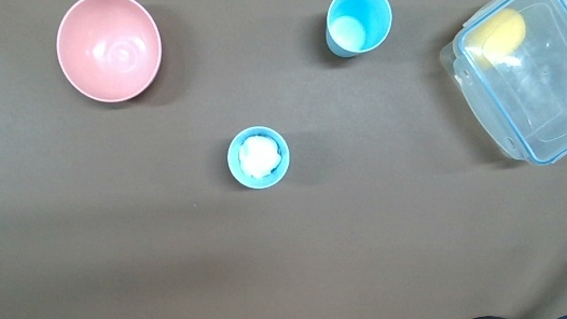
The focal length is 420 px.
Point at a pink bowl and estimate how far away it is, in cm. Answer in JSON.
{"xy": [109, 38], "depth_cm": 56.0}
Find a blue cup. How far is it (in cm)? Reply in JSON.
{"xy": [360, 15], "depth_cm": 54.4}
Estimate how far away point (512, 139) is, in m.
0.52
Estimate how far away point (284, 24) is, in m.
0.57
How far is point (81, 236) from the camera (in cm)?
61.9
